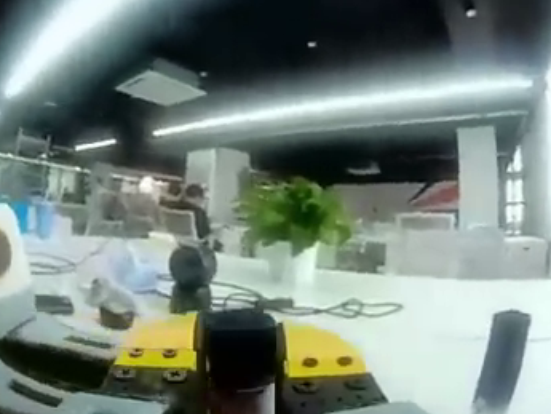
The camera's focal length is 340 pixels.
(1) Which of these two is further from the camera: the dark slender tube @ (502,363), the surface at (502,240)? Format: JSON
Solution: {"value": "surface at (502,240)"}
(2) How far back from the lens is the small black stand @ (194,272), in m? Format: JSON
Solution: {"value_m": 0.598}
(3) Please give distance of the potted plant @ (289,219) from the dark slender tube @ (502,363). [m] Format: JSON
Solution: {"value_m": 0.724}
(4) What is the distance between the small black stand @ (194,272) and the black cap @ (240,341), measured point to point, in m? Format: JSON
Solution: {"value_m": 0.515}
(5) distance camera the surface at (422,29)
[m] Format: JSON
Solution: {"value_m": 2.508}
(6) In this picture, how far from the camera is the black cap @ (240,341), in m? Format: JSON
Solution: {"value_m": 0.107}
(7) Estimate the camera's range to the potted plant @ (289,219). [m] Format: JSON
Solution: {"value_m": 0.914}
